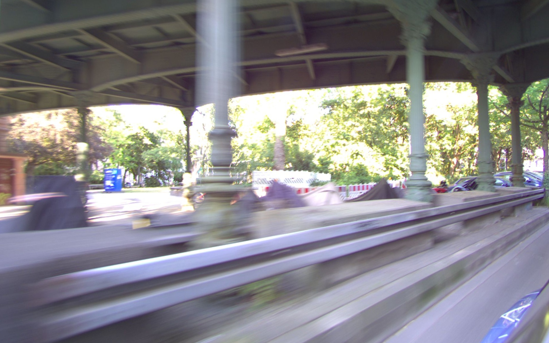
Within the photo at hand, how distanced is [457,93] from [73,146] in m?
33.5

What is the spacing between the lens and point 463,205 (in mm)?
5208

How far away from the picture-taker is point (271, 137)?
21.3 metres

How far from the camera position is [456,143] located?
3439 cm

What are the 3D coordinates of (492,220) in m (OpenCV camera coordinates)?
(4.90, 1.07, 6.72)

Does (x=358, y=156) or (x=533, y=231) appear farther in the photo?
(x=358, y=156)

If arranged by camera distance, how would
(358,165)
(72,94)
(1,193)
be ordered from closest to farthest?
(72,94), (1,193), (358,165)

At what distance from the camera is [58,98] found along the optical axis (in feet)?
51.4

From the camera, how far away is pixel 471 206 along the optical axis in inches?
222

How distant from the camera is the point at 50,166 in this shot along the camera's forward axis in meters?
35.7

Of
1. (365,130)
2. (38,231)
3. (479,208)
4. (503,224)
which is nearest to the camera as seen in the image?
(479,208)

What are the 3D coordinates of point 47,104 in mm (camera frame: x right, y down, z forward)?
(-12190, -3445, 15813)

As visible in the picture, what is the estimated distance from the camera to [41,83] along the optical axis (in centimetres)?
1042

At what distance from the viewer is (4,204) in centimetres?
1563

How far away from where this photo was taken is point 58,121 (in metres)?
23.9

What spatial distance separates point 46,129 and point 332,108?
25642 millimetres

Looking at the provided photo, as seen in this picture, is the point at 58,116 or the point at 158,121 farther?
the point at 158,121

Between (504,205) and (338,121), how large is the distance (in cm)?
2090

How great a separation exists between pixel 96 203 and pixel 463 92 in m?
27.1

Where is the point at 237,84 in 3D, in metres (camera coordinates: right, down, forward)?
(-0.35, -0.78, 2.76)

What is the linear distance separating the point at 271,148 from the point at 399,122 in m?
26.3

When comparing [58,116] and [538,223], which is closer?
[538,223]

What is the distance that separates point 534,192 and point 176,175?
55.0m
